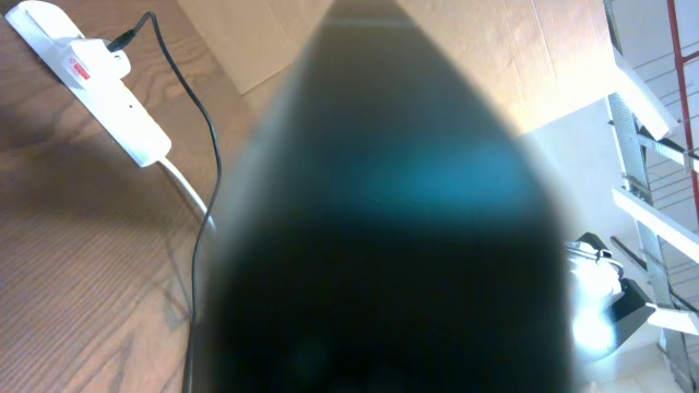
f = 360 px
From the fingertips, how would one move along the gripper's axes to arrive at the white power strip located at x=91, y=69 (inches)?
Left 11.4 in, up 1.1 in, forward 13.4 in
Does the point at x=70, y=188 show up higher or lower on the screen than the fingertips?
Higher
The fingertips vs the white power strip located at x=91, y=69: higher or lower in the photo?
Lower
